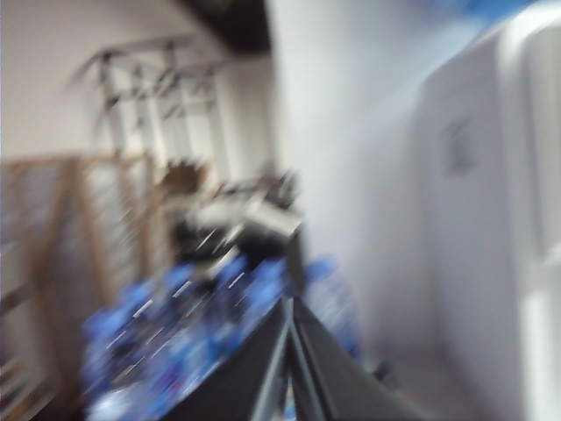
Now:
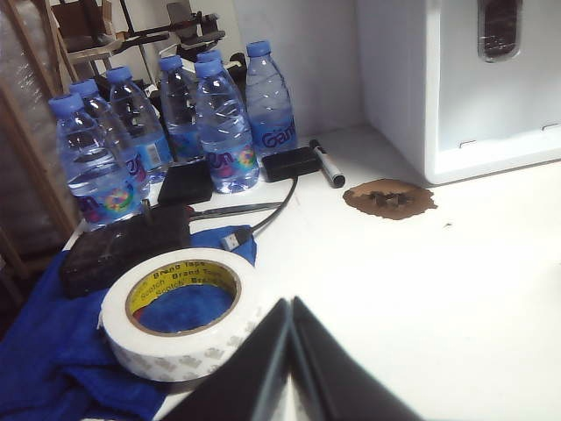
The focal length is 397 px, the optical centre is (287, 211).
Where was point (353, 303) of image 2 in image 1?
out of view
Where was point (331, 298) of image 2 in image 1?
out of view
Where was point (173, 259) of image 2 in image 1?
out of view
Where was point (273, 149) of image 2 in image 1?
hidden
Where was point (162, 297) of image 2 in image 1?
out of view
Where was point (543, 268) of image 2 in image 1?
out of view
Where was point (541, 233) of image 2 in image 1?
out of view
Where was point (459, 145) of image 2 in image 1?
out of view
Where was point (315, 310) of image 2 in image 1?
out of view
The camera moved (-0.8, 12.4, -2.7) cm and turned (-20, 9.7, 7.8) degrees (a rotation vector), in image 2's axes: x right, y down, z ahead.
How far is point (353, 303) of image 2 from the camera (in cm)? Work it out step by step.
In image 1: out of view, so can't triangulate
Estimated depth ≈ 32.9 cm
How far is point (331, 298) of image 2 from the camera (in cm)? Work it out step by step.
In image 1: out of view, so can't triangulate
Estimated depth ≈ 33.9 cm
